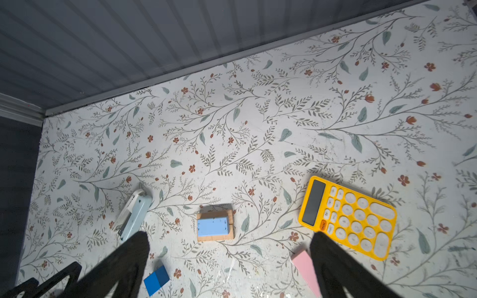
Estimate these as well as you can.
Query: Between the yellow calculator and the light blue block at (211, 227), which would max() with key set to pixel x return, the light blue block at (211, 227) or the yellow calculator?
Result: the yellow calculator
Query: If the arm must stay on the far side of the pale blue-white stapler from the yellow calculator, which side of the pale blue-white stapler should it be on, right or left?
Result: left
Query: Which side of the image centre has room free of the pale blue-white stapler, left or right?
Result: right
